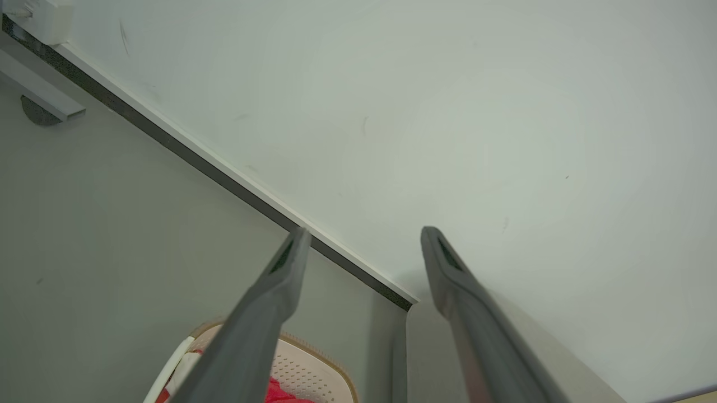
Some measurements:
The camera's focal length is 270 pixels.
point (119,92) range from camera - 58.7 cm.
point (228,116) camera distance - 60.9 cm.
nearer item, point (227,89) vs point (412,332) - Point (227,89).
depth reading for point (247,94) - 57.6 cm.
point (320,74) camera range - 53.9 cm.
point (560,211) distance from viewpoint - 65.8 cm.
